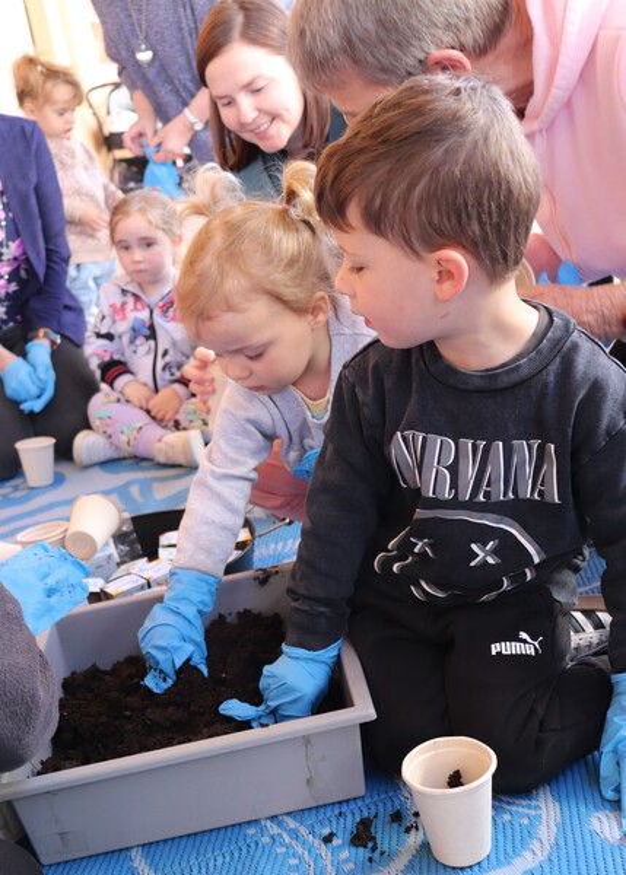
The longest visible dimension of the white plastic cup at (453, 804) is 0.11 metres.
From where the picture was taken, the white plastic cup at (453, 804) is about 1.21 metres away.
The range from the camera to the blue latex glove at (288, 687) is 1.38 metres.
